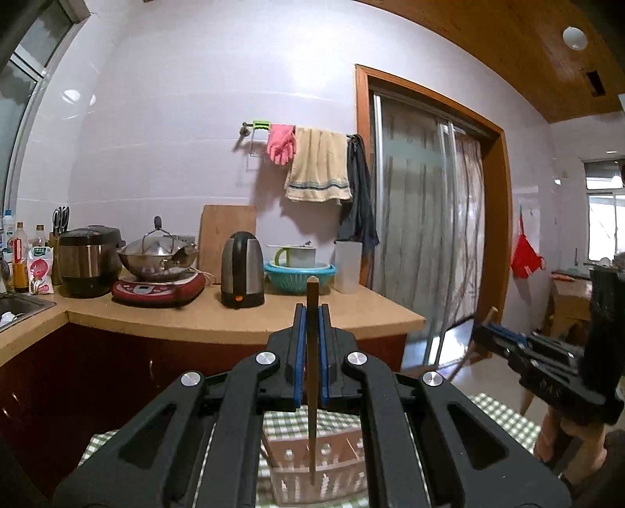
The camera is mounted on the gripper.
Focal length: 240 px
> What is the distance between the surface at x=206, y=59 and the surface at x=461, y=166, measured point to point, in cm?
Somewhere around 207.6 centimeters.
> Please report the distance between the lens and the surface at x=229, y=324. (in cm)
58.0 centimeters from the camera.
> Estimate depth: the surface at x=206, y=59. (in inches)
About 37.4 inches from the camera.
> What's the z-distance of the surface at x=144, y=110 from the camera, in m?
Close to 0.902 meters.
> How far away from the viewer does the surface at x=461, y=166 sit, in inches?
Depth: 66.7 inches.
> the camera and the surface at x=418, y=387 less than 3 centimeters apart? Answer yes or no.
No.
